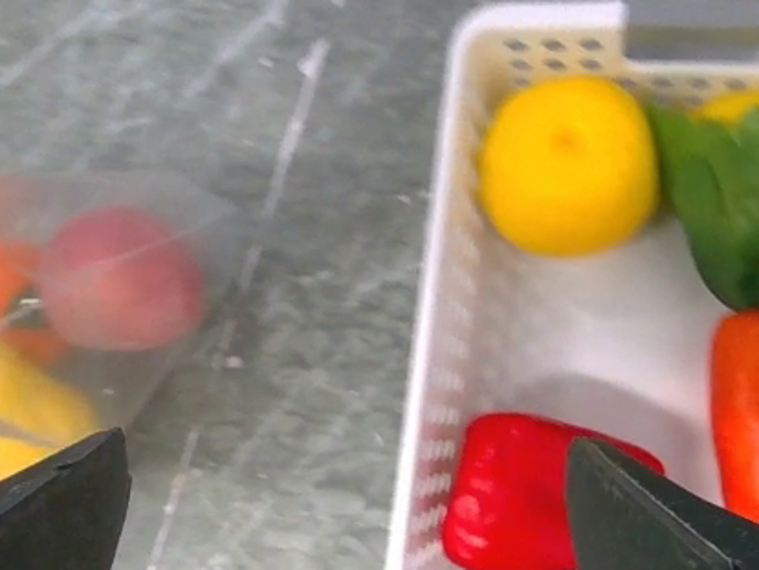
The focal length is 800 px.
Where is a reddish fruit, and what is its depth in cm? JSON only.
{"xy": [121, 286], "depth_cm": 36.9}
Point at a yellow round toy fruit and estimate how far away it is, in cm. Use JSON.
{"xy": [571, 176], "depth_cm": 30.9}
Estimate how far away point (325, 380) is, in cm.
40.3
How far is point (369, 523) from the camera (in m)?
0.39
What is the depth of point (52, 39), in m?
0.47
